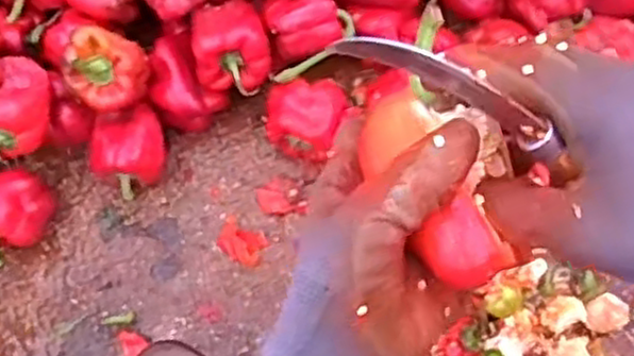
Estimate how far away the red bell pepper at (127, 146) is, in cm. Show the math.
Opposite edges: (128, 111), (128, 201)
True size: about 9.8 cm
Size in the image = 201 - 111 = 90 px
Focal length: about 780 px
Depth = focal length * true size / size in the image = 780 * 9.8 / 90 = 84.9 cm
